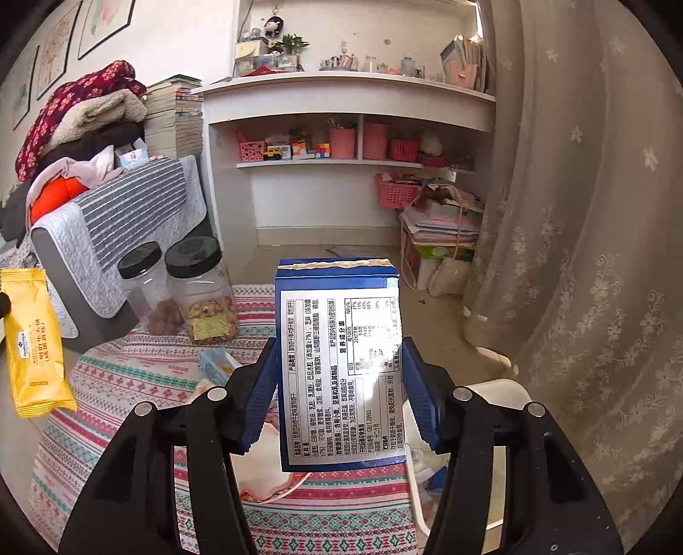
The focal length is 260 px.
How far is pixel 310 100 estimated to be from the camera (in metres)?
0.598

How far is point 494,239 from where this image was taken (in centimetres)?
67.3

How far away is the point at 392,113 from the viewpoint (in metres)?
0.621

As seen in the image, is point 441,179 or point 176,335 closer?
point 176,335

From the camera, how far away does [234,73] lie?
705 millimetres

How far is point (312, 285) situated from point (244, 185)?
1065 millimetres

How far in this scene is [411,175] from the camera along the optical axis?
108.8 cm

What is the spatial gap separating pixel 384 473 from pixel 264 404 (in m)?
0.252

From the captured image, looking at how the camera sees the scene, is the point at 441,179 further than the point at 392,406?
Yes

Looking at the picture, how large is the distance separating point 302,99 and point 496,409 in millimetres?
765

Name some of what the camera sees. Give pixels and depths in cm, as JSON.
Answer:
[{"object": "white bin", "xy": [504, 392], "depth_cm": 33.8}, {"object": "blue box", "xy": [339, 363], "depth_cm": 10.8}]

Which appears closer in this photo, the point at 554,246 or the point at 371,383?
the point at 371,383

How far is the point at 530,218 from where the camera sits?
490 mm

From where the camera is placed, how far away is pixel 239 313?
471 millimetres

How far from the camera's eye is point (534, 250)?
50.3 cm

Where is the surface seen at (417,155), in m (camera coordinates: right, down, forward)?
(0.294, -0.481, 0.921)

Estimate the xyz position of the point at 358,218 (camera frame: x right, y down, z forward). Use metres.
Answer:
(0.079, -0.290, 1.243)

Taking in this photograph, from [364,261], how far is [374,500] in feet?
0.888
